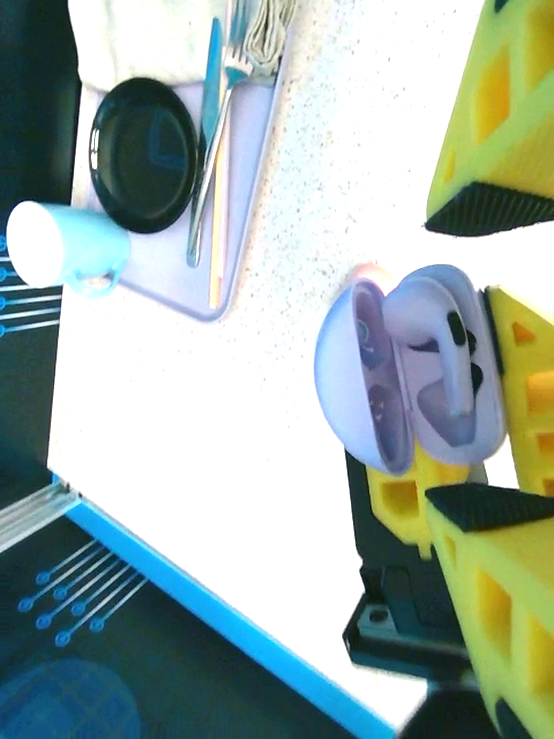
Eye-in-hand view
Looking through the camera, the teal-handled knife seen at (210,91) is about 41.8 centimetres away.
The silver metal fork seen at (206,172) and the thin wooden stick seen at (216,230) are 5.5 centimetres apart.
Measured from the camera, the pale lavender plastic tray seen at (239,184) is 44.1 centimetres away.
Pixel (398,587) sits 12.1 centimetres from the camera.
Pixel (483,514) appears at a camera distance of 7.8 centimetres.
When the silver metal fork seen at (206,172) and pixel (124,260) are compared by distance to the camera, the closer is the silver metal fork seen at (206,172).
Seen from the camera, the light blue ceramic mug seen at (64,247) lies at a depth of 43.7 centimetres.
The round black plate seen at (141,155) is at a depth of 47.5 centimetres.
